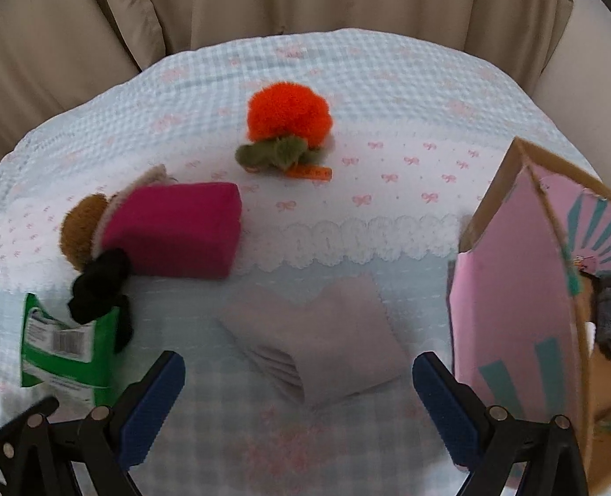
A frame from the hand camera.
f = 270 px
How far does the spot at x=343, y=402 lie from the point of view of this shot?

134 mm

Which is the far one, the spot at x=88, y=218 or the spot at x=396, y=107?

the spot at x=396, y=107

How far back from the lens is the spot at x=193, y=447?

118 mm

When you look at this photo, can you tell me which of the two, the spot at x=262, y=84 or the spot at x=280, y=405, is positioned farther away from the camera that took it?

the spot at x=262, y=84

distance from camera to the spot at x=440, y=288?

166 mm

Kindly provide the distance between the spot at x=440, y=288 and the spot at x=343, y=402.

98 mm

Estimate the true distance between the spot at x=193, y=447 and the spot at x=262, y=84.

417 mm

